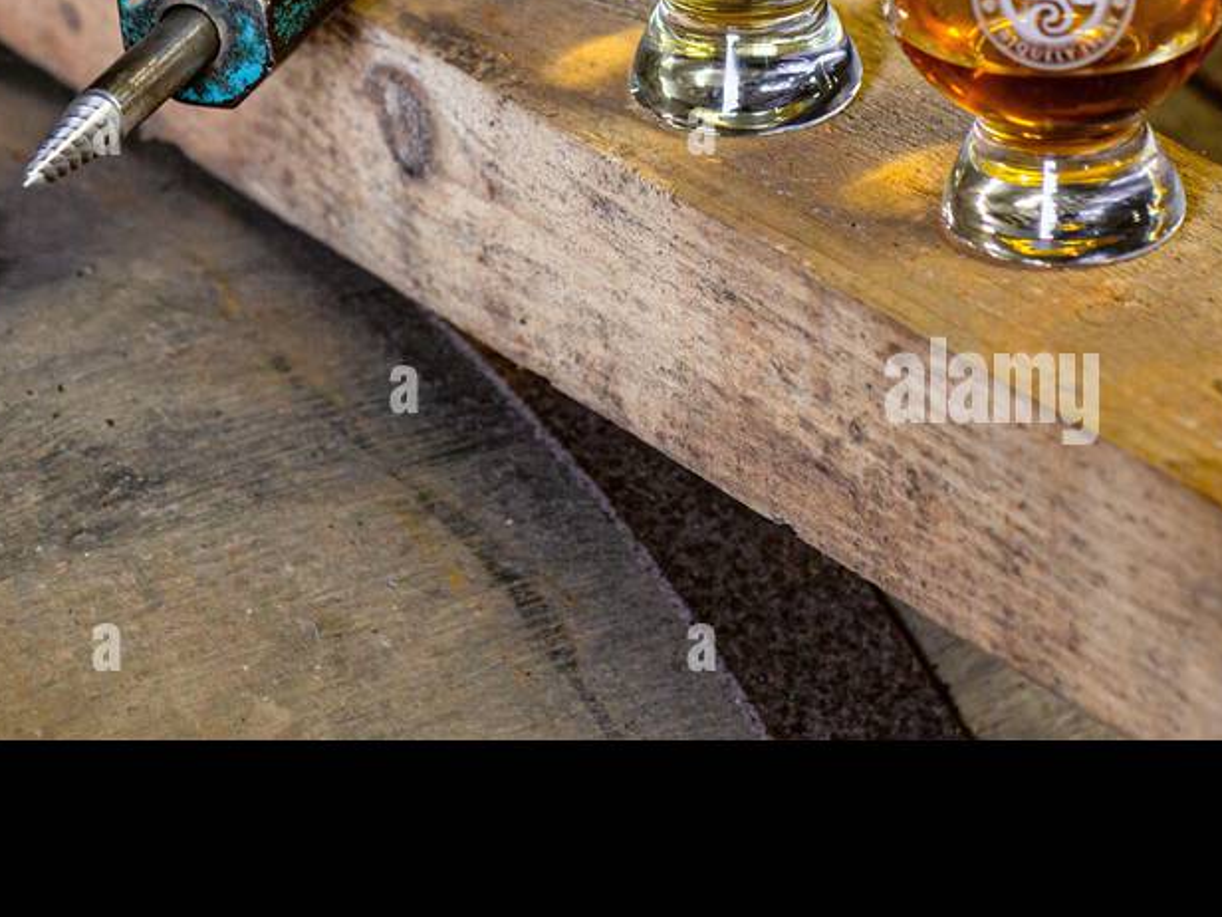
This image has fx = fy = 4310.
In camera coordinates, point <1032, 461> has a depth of 729 millimetres.
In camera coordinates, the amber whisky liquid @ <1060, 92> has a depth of 747 millimetres.
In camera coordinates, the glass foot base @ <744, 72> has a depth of 803 millimetres.
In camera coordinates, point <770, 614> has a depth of 814 millimetres.
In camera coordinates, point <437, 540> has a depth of 824 millimetres.
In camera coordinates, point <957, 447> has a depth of 743 millimetres.
